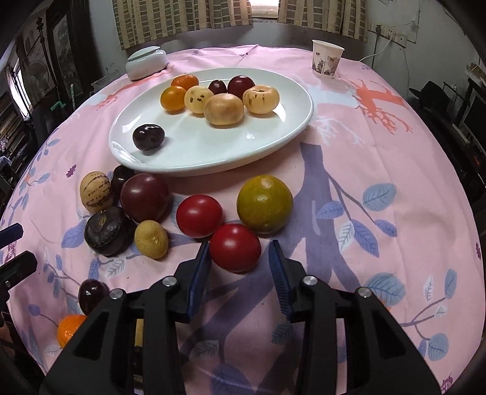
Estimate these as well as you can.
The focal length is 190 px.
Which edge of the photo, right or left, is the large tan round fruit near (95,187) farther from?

right

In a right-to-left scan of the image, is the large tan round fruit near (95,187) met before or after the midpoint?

after

